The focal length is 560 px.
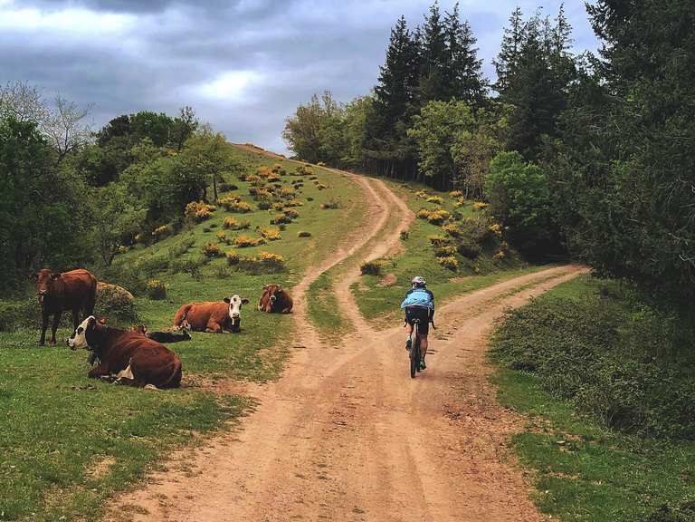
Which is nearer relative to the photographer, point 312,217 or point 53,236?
point 53,236

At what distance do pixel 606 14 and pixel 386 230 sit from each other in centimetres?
2296

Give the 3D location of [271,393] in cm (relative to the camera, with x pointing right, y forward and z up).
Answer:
(-171, 1239, -296)

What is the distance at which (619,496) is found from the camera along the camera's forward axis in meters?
7.82

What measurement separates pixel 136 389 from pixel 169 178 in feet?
171

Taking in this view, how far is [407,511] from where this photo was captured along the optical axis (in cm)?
717

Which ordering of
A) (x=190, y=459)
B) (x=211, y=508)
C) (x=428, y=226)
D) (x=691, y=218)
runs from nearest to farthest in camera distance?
(x=211, y=508)
(x=190, y=459)
(x=691, y=218)
(x=428, y=226)

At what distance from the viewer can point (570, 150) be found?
76.7ft

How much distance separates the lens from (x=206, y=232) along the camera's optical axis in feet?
160

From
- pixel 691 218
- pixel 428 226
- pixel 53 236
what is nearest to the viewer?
pixel 691 218

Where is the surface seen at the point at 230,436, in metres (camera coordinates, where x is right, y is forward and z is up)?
(-1.97, 9.34, -2.94)

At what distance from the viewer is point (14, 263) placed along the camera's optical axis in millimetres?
25719

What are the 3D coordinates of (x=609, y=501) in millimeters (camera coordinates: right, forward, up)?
(3600, 7629, -3301)

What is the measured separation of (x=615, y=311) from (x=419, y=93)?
5834 cm

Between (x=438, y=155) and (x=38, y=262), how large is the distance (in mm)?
49363

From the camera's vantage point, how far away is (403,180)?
7825 cm

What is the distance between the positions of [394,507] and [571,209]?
60.9 ft

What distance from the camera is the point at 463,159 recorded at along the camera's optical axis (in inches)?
2424

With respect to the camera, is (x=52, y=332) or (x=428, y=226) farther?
(x=428, y=226)

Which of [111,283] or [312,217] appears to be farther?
[312,217]

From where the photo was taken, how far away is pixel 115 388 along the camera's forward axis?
1059 centimetres

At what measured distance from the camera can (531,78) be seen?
5519 centimetres

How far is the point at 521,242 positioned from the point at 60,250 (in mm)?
33930
